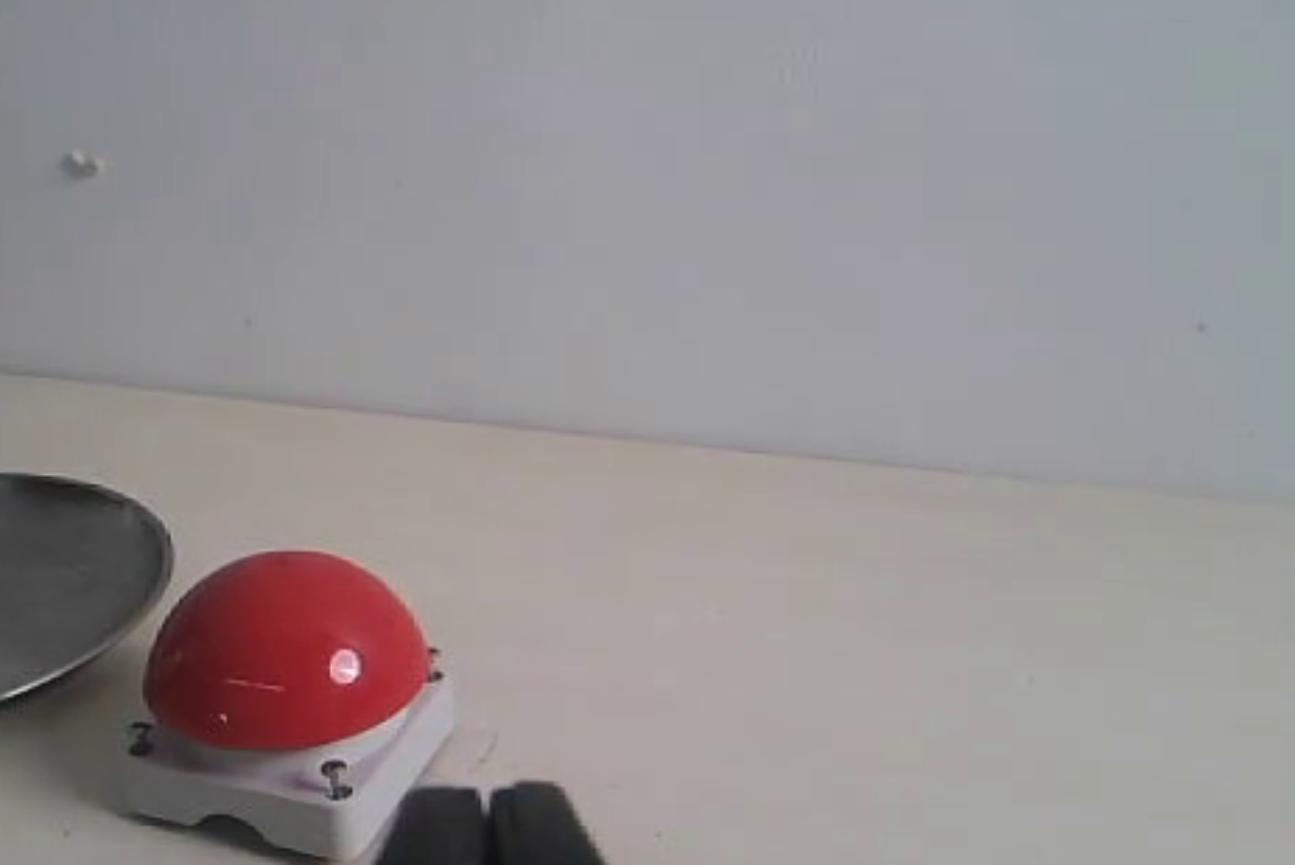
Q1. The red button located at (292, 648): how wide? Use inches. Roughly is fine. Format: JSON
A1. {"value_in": 3}

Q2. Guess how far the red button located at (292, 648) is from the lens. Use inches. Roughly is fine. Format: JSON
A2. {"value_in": 16}

